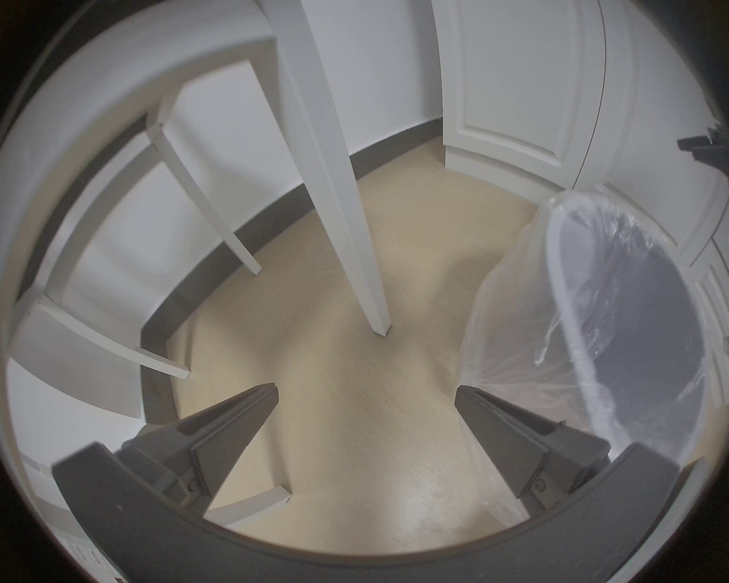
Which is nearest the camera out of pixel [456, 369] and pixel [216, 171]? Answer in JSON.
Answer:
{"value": "pixel [456, 369]"}
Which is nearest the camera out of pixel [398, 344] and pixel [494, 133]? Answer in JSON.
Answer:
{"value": "pixel [398, 344]"}
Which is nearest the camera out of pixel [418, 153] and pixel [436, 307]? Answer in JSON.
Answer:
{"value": "pixel [436, 307]"}
